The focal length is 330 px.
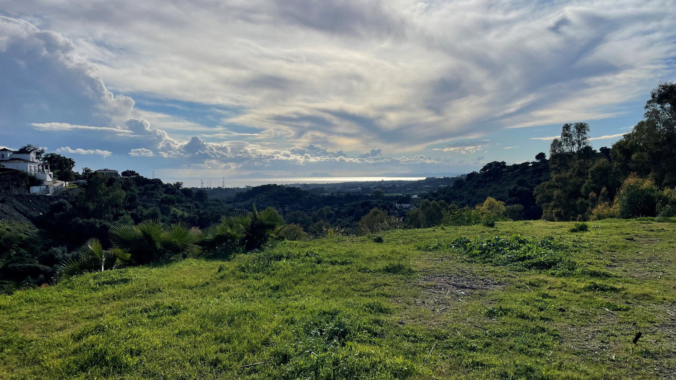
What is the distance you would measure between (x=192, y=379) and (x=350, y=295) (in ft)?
12.0

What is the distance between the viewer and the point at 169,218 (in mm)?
61188

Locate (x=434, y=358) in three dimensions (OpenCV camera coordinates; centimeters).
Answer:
(121, 211, 407)

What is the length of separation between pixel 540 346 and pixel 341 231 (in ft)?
52.2

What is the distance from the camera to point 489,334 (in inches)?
185

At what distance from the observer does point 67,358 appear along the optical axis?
12.9 ft

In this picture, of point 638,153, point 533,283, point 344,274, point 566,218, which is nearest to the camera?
point 533,283

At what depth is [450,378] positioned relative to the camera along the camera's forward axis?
11.8ft

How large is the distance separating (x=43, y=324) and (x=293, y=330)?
398 centimetres

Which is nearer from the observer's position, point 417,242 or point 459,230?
point 417,242

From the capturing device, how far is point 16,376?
359cm

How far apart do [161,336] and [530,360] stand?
4.83 m

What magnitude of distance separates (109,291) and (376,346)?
5790mm

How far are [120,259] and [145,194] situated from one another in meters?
74.2

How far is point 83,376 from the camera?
11.9 feet

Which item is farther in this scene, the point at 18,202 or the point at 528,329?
the point at 18,202

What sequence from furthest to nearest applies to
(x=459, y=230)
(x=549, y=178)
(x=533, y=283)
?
(x=549, y=178), (x=459, y=230), (x=533, y=283)

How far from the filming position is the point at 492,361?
394 centimetres

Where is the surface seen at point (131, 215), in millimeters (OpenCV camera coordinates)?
(-36945, 4630, 58250)

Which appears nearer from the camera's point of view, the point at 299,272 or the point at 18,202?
the point at 299,272

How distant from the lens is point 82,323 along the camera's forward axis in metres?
5.11

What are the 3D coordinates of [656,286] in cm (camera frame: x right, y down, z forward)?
(626, 190, 640)

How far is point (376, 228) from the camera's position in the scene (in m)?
28.6
